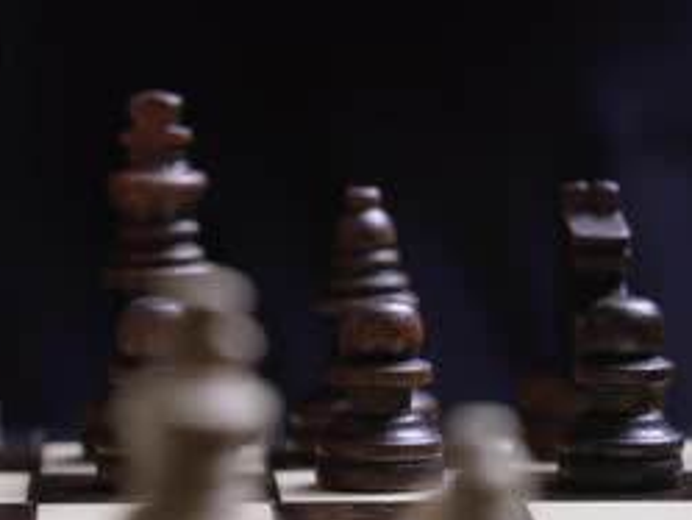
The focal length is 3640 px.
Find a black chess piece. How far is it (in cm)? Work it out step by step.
Location: (148, 234)
Edge pixels: (104, 479), (173, 95)
Size in the image = √((173 - 104)² + (479 - 95)²) = 390 px
Actual size ≈ 4.8 cm
Depth = focal length × actual size / size in the image = 3640 × 4.8 / 390 = 44.8 cm
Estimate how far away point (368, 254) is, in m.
0.452
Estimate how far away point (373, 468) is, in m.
0.422
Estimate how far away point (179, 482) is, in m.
0.319
